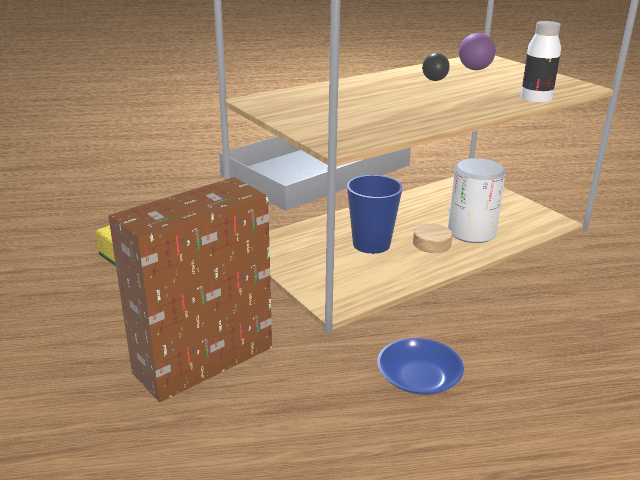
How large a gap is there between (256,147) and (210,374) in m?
0.619

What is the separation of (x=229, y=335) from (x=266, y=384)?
0.223ft

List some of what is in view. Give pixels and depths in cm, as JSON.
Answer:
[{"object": "can", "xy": [476, 200], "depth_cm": 100.9}, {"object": "bowl", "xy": [420, 366], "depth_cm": 79.7}]

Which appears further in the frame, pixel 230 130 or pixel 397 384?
pixel 230 130

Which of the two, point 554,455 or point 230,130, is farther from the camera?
point 230,130

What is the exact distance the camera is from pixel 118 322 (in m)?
0.872

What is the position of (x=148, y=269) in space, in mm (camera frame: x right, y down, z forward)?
(-164, 28, 668)

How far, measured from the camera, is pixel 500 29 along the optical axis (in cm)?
240.1

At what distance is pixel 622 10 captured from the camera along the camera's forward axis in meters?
2.733

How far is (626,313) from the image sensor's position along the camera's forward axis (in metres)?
0.902

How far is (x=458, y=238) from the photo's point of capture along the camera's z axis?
1.050 metres

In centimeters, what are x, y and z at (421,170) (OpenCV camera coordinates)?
(19.0, -13.0, 130.8)

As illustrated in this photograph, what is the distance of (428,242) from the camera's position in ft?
3.317

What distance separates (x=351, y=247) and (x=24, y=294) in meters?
0.455

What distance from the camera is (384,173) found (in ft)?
4.224

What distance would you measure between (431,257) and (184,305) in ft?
1.382

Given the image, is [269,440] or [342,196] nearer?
[269,440]

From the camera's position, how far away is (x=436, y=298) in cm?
92.8
